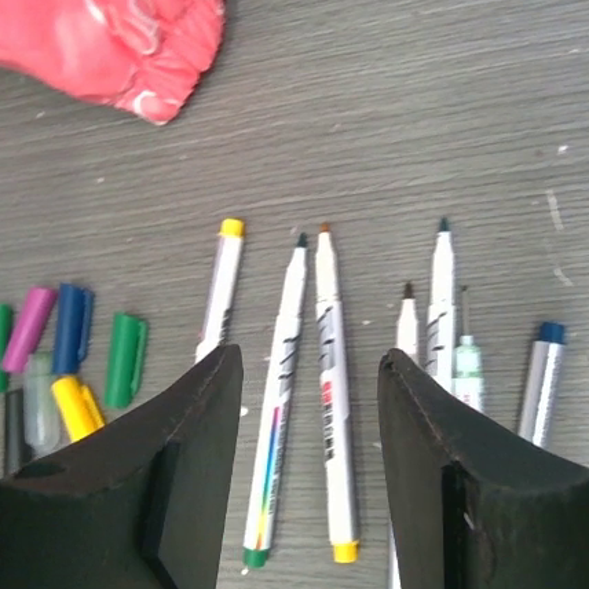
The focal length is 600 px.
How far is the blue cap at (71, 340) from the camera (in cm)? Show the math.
True span ≈ 3.9 cm
Opposite edges: (68, 373), (77, 287)
Apparent span = √((77 - 68)² + (373 - 287)²) = 86 px
Depth = focal length × true span / apparent span = 600 × 3.9 / 86 = 27.2 cm
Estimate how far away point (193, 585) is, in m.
0.092
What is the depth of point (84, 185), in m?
0.287
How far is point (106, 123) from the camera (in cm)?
28.9
